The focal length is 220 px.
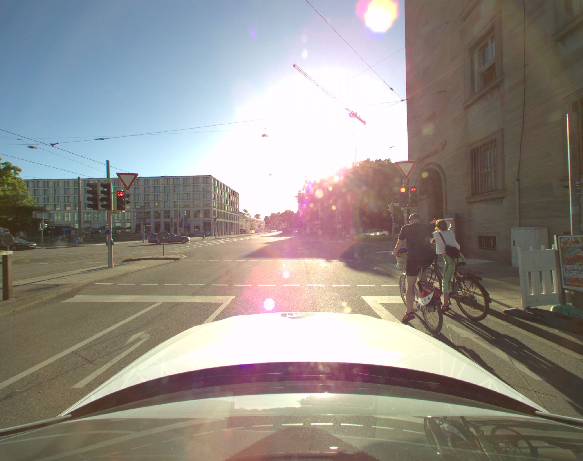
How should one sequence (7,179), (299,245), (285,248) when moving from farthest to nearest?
(7,179) → (299,245) → (285,248)

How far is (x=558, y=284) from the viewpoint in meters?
3.61

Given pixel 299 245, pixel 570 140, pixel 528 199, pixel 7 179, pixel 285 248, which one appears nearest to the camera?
pixel 570 140

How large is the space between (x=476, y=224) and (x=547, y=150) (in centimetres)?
336

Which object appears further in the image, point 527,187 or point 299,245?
point 299,245

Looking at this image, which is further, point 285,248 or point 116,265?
point 285,248

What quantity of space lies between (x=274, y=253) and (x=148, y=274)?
26.6ft

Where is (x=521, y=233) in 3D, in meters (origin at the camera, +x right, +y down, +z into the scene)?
(7.20, 0.14, 6.95)

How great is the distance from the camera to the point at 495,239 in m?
8.27

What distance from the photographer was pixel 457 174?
398 inches

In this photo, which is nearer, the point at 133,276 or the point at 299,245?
the point at 133,276

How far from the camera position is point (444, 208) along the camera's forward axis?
10978mm

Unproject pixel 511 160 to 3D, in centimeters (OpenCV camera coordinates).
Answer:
(747, -233, 754)

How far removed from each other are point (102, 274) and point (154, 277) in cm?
207

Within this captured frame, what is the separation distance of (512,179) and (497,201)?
2.88ft

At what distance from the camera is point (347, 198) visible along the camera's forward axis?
42.9 metres

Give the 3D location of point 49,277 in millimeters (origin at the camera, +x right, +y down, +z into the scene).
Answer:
(-8229, 1604, 7287)

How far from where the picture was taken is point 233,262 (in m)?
10.5

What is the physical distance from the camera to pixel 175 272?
8.28 m

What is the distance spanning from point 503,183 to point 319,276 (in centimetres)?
742

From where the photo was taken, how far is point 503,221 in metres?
7.88

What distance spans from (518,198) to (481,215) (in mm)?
1613

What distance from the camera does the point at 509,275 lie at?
6.14 m
